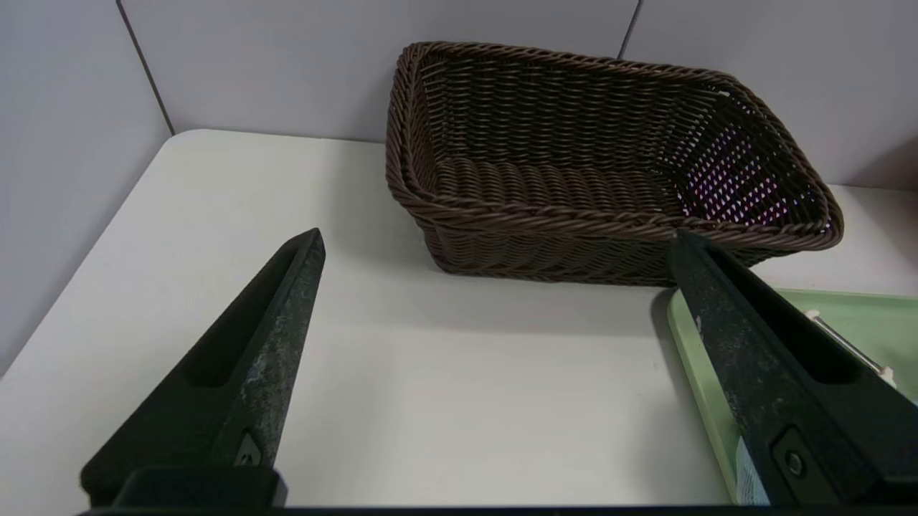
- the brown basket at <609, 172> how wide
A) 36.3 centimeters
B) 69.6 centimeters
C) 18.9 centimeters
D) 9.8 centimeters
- C
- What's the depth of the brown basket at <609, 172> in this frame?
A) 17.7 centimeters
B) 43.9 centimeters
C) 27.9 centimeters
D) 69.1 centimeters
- B
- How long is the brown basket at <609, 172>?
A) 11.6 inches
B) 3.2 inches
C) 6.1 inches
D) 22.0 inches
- A
